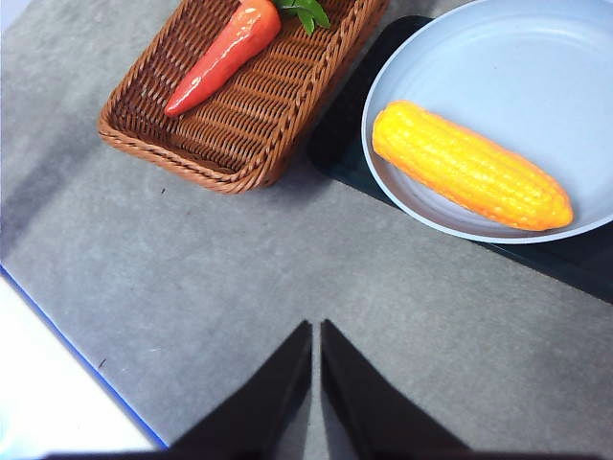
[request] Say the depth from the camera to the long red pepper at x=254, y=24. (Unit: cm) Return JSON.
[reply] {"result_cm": 37.8}
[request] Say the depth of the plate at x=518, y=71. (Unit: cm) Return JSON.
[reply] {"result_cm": 31.4}
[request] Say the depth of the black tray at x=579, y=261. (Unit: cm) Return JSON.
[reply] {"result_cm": 25.4}
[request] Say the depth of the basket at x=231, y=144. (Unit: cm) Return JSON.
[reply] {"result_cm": 37.5}
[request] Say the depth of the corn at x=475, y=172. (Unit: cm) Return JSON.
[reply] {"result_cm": 25.4}
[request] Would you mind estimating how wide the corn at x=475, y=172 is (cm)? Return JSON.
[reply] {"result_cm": 4.2}
